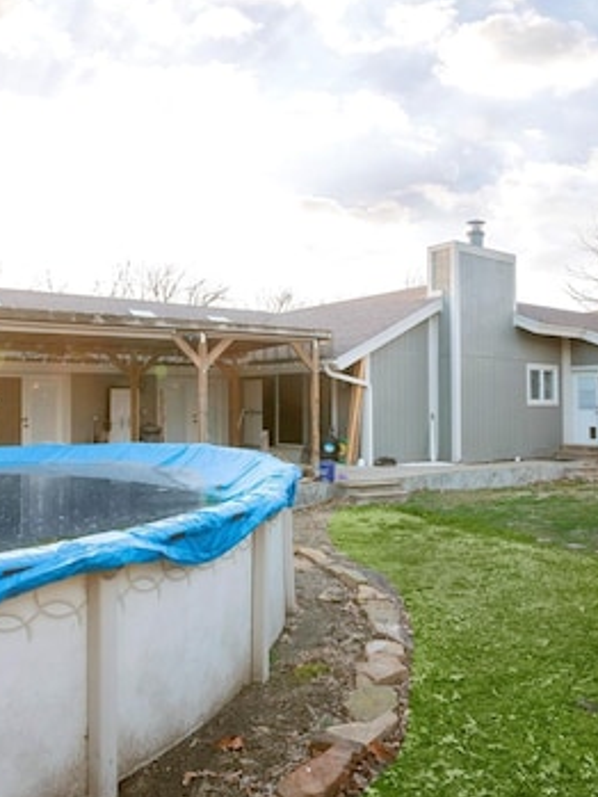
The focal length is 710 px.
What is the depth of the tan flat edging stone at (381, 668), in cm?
364.9
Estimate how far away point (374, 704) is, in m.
3.31
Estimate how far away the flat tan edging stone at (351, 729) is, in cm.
299.4
